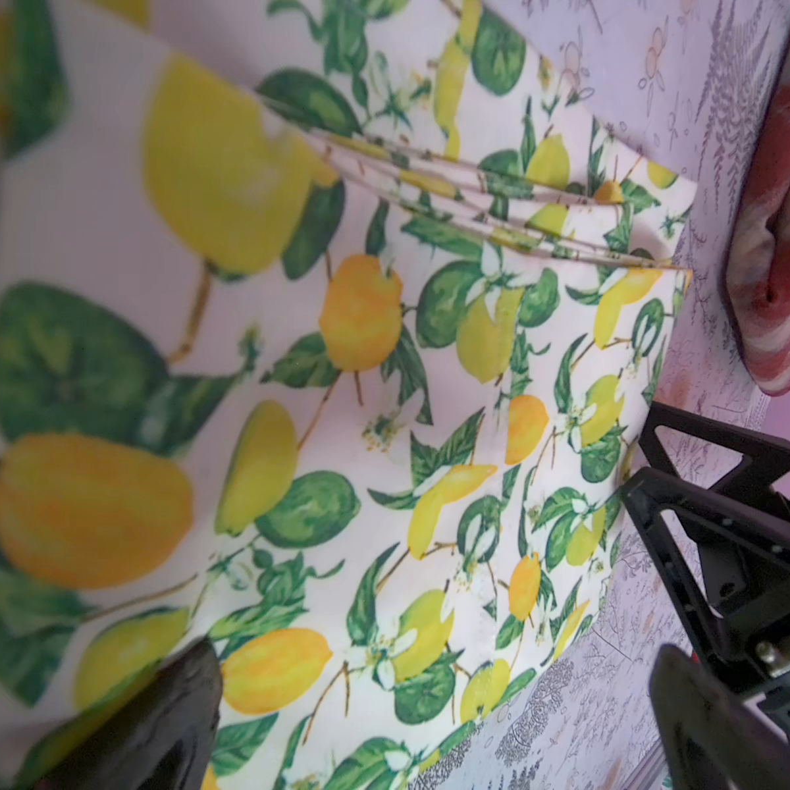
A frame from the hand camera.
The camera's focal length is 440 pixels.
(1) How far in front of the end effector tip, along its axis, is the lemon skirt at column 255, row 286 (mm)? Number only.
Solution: 15
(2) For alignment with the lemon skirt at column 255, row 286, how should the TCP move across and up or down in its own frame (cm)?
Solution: left: 3.0, then up: 7.2
